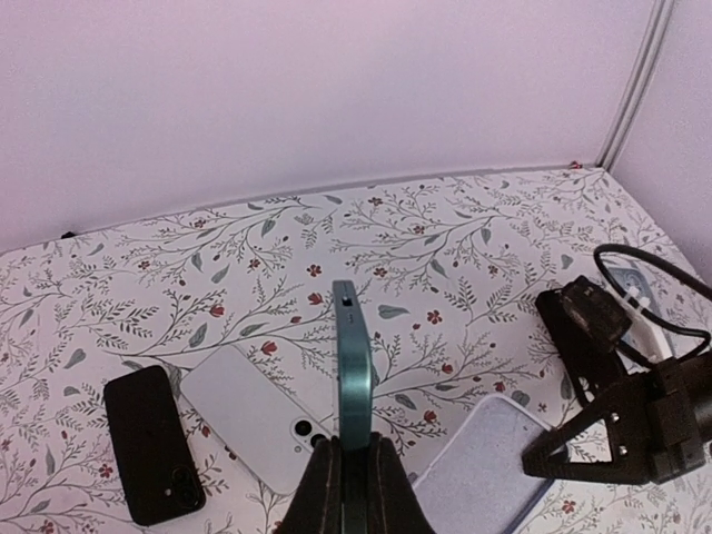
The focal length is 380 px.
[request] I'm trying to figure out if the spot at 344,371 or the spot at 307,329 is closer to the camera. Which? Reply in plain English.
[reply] That's the spot at 344,371.
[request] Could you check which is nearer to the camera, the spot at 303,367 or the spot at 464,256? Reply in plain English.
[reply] Closer: the spot at 303,367
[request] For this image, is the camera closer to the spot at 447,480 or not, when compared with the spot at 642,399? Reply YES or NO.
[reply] NO
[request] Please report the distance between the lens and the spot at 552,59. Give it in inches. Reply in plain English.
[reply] Its depth is about 18.7 inches.
